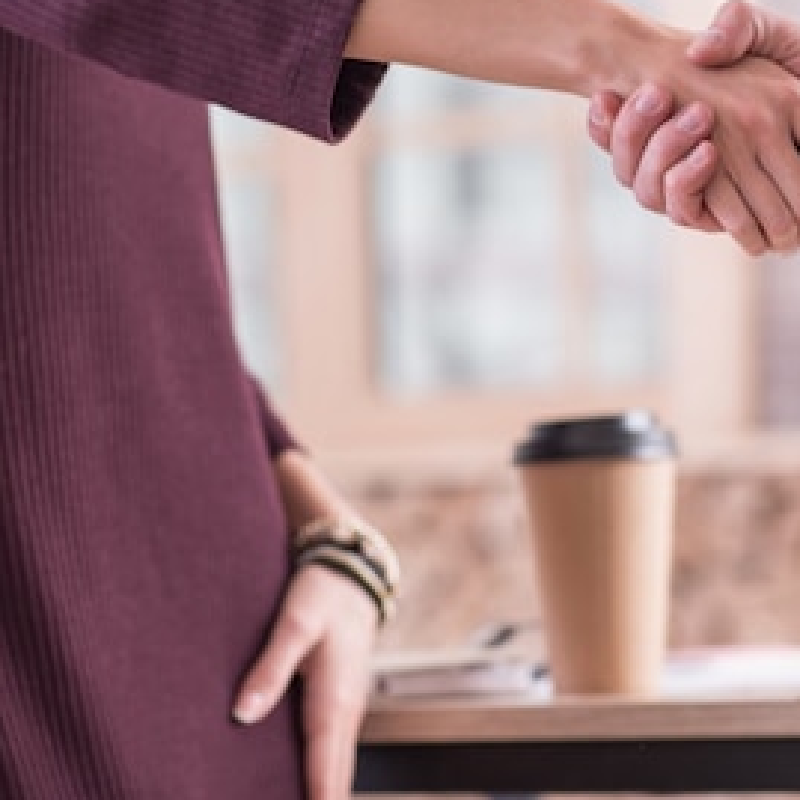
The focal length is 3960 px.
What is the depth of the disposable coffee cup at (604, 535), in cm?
216.6
